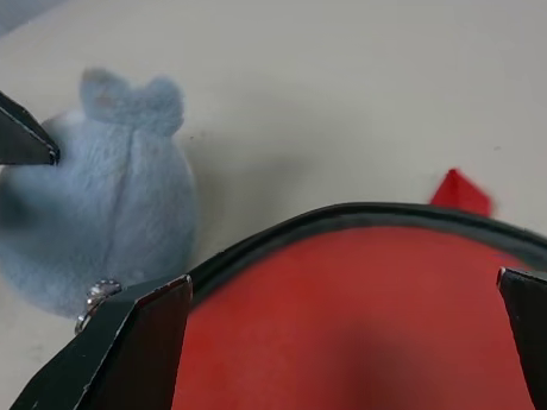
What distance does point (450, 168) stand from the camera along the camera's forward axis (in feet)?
0.691

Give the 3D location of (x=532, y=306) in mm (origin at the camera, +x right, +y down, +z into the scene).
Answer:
(50, 19, 87)

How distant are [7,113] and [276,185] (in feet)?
0.390

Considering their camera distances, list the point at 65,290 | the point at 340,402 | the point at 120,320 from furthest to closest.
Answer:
the point at 65,290 → the point at 340,402 → the point at 120,320

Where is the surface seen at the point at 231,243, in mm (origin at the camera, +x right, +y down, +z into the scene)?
(-19, 18, 217)

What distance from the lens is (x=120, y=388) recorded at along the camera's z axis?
6.6 centimetres

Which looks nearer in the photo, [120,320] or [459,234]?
[120,320]

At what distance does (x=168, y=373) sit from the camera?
0.084 m

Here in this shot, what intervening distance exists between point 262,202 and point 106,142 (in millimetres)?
85

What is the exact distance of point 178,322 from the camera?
0.093m

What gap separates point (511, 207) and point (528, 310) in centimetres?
11.1

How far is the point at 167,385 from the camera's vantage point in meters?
0.083

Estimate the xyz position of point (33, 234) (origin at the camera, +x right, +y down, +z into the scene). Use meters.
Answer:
(-0.086, 0.011, 0.169)

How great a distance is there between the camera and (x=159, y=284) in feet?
0.306

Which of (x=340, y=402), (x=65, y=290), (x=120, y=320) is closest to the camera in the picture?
(x=120, y=320)

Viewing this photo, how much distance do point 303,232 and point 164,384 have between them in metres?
0.113

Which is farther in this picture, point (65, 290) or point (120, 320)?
point (65, 290)

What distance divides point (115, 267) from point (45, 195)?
0.115 feet

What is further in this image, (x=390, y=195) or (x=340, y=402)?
(x=390, y=195)

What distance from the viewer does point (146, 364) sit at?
0.075 metres

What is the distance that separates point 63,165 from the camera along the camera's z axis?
16.5 centimetres

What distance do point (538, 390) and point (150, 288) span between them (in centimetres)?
7.5

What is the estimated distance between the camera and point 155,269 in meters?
0.176
